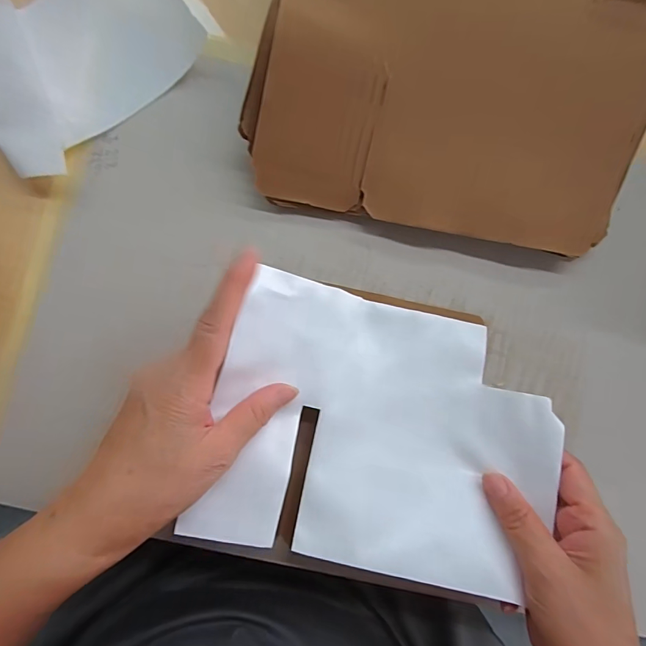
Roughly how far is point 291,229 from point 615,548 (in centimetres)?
28.9

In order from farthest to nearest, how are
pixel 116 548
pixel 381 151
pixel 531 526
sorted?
pixel 381 151 > pixel 531 526 > pixel 116 548

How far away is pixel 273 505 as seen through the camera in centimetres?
25.8

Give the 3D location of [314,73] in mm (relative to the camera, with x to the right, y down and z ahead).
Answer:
(-6, -162, 261)

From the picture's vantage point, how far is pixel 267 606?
307 millimetres

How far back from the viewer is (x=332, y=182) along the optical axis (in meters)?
0.291

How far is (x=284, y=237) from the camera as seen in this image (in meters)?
0.307

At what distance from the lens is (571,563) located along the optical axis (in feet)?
0.757

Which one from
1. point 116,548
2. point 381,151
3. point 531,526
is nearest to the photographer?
point 116,548

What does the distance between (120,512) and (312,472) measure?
11.9 centimetres

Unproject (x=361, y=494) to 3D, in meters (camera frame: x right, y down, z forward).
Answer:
(0.026, 0.116, 0.271)

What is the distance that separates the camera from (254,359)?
0.269 metres

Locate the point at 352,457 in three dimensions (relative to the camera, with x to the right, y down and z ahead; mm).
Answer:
(20, 93, 278)

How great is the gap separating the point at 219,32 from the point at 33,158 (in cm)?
16.3

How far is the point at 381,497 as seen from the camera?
0.890 feet

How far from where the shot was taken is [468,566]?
25.1 cm

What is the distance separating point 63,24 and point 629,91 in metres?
0.401

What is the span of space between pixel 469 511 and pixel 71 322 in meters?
0.309

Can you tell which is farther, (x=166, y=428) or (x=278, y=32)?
(x=278, y=32)

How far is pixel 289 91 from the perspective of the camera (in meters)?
0.263

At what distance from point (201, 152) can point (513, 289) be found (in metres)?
0.261

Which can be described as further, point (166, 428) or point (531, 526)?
point (531, 526)

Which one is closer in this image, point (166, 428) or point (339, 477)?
point (166, 428)
